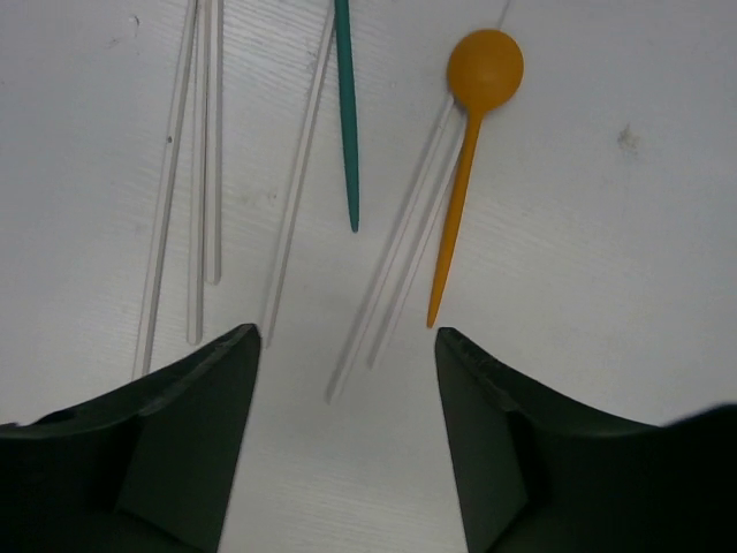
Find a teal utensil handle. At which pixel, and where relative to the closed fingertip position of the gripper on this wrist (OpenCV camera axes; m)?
(347, 127), offset (-0.004, -0.104, 0.100)

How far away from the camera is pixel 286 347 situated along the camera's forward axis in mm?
280

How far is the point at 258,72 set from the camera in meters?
0.24

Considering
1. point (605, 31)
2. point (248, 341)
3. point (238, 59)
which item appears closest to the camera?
point (248, 341)

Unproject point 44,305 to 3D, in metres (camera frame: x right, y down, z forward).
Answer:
(-0.181, 0.012, 0.252)

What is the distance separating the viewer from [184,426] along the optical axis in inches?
3.56

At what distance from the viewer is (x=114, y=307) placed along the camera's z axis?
0.26 metres

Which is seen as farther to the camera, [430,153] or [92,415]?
[430,153]

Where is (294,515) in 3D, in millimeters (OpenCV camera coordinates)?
(-49, 162, 312)

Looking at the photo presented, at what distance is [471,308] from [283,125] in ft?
0.53

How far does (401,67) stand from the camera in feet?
0.82

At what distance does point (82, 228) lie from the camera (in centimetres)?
24.5

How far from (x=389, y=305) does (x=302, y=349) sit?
0.06 metres

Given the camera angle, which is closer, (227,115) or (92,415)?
(92,415)

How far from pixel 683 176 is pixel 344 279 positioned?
23.2 centimetres

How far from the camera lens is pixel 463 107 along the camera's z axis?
258 mm

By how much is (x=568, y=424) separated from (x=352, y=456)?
0.855ft

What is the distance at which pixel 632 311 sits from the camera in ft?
1.02
